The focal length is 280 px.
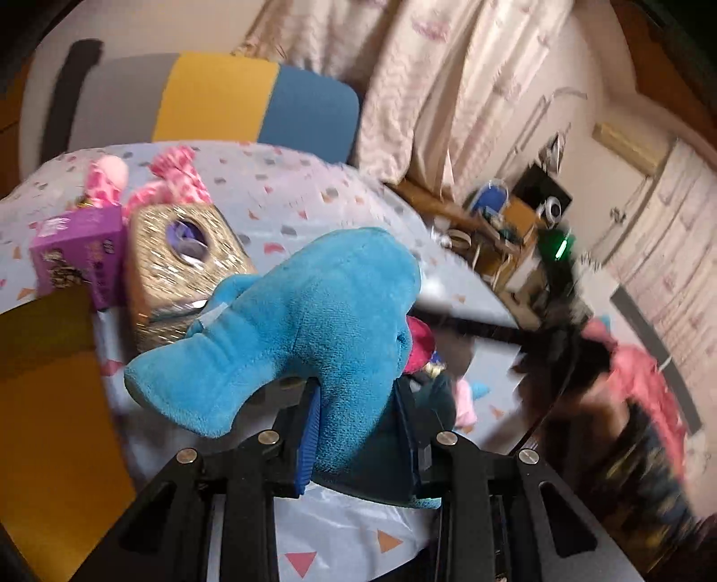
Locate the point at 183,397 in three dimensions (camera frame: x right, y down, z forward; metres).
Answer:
(-0.070, 0.034, 0.093)

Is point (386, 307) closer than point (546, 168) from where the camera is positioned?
Yes

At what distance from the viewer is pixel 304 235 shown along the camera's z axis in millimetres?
497

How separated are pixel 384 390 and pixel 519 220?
2.300 m

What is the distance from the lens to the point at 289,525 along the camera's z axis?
17.2 centimetres

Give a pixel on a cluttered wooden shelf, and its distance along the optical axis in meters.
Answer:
(493, 233), 1.571 meters

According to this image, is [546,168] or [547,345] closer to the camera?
[547,345]

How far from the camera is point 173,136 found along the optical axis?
0.607 m

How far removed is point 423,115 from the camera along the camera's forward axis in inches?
40.16

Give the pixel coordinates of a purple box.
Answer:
(75, 250)

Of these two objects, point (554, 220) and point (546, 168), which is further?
point (554, 220)

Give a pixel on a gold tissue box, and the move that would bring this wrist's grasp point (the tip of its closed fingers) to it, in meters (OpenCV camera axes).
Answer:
[179, 264], offset (-0.144, -0.074, 0.057)

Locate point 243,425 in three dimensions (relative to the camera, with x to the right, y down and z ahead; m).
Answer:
(-0.104, 0.104, 0.224)

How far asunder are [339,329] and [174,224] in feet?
0.725

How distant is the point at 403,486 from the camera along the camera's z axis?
0.282 feet

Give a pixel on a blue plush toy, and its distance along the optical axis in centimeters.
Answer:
[304, 323], 11.5 centimeters

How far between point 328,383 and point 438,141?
132.3 cm

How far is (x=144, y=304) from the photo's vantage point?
6.13 inches

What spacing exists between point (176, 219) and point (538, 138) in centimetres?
228.9

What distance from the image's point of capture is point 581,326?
141 millimetres

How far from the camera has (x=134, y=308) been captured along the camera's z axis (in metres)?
0.163
